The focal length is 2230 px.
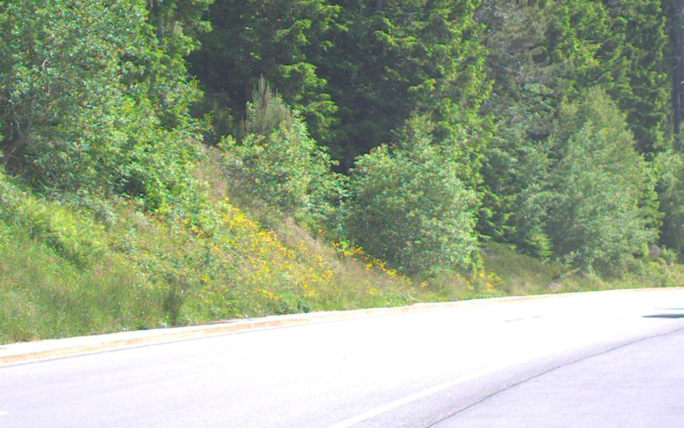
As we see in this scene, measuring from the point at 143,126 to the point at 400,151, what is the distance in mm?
17215

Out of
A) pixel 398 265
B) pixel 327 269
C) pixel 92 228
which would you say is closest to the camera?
pixel 92 228

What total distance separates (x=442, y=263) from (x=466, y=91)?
294 inches

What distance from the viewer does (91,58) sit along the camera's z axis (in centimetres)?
4531

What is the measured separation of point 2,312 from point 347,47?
129 feet

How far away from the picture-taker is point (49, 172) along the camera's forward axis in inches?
1892

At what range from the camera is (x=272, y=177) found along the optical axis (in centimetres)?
6017

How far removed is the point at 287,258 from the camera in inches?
2179

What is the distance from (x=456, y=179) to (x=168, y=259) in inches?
829

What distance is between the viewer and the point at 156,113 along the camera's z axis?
53265 mm

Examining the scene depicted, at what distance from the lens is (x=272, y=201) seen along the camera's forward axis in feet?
197

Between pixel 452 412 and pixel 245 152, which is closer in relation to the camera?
pixel 452 412

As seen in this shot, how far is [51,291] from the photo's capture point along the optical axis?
38874 mm

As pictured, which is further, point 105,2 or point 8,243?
point 105,2

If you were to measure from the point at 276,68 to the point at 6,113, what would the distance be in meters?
32.5

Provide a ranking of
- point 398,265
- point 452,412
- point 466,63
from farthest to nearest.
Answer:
1. point 466,63
2. point 398,265
3. point 452,412

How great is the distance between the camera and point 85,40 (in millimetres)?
46872

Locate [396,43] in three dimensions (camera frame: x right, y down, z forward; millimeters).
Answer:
(1864, -5736, 75866)

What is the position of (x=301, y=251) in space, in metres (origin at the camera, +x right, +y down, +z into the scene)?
(-1.02, 0.93, 56.23)

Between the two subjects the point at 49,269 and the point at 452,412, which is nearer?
the point at 452,412

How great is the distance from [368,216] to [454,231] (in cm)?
383

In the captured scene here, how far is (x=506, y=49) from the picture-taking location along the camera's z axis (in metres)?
77.7

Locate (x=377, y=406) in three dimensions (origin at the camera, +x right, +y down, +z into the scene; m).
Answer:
(0.30, 1.66, 19.46)
